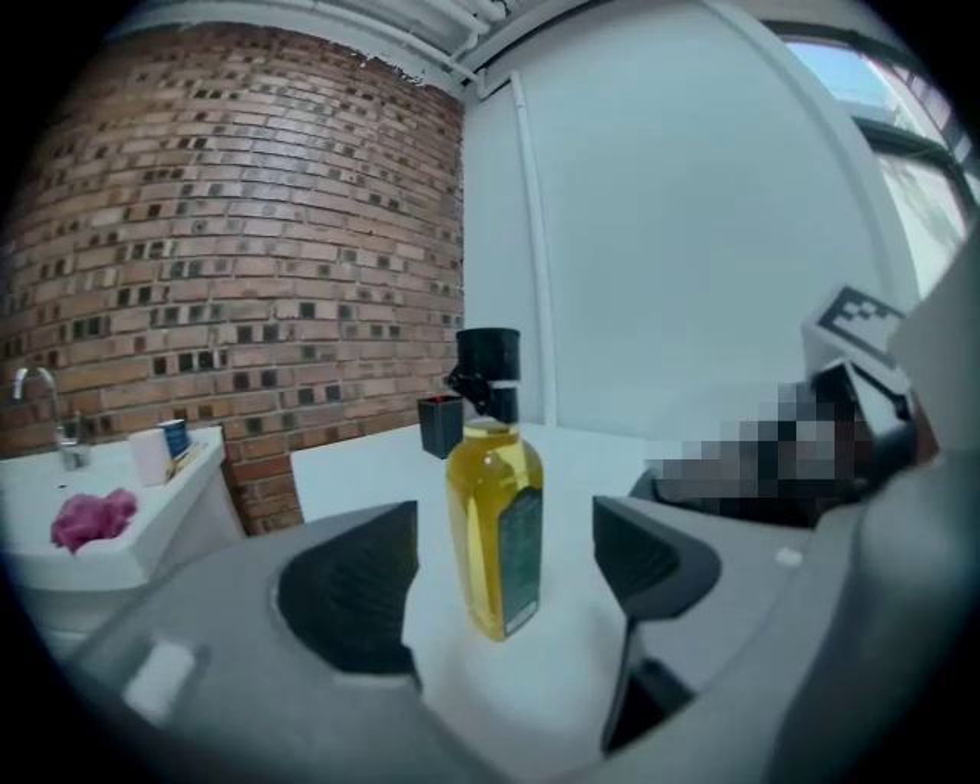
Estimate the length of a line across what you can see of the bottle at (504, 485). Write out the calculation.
Real size ≈ 4.5 cm
Endpoints: (447, 485), (542, 485)
Size in pixels = 542 - 447 = 95 px
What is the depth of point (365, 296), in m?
0.618
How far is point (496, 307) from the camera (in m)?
0.769
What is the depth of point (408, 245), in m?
0.697
